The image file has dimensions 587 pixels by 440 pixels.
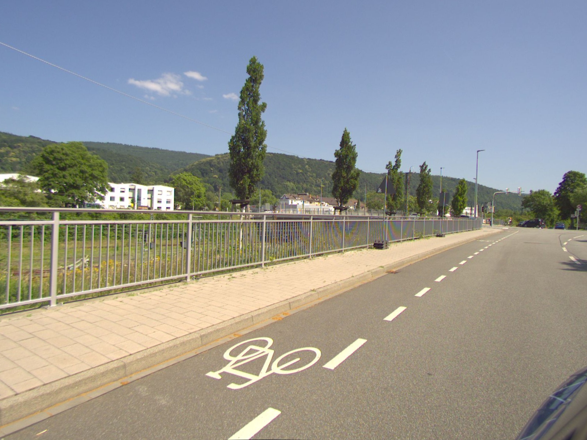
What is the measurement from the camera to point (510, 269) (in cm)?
1093

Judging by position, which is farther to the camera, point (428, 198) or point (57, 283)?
point (428, 198)

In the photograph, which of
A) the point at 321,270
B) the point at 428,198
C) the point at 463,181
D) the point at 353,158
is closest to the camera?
the point at 321,270

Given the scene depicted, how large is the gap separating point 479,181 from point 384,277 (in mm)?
41251

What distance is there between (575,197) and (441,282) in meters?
75.5

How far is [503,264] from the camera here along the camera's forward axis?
1210 centimetres

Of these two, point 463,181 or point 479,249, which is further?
point 463,181

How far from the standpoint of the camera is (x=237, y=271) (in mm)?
8162

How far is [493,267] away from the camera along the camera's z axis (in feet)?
36.7

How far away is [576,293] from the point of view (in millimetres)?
7551

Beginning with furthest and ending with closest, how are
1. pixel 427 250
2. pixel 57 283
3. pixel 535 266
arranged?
1. pixel 427 250
2. pixel 535 266
3. pixel 57 283

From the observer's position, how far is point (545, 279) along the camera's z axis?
30.3 feet

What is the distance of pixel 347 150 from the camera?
17.2m

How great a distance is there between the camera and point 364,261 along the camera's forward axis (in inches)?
428

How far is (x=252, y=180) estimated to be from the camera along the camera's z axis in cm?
1093

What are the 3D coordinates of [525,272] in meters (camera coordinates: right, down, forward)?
(6.10, 1.35, 10.09)

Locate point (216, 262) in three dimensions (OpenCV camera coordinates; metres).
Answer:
(-1.95, 1.02, 9.03)

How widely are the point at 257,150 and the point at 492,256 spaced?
9.88 metres

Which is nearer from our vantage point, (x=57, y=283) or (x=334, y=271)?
(x=57, y=283)

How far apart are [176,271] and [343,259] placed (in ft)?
18.5

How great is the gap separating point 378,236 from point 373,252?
332 centimetres

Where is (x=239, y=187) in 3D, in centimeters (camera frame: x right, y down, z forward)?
(-163, -93, 1084)

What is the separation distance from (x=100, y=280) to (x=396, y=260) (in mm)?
8426
